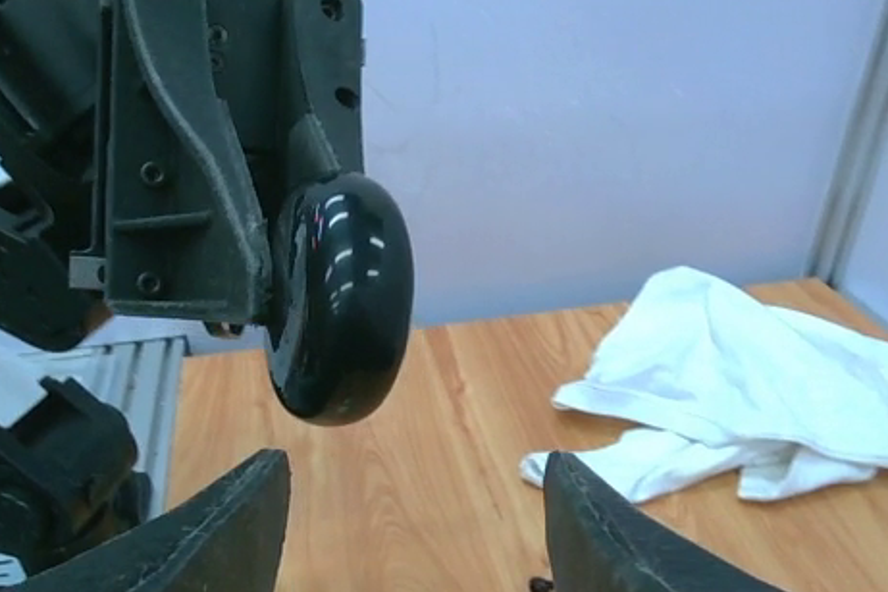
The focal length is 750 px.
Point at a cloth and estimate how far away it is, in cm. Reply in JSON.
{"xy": [802, 403], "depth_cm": 59.0}
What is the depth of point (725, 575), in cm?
8.8
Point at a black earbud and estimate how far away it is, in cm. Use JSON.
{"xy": [343, 259], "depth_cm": 12.8}
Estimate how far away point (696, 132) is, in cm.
75.7
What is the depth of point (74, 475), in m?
0.424
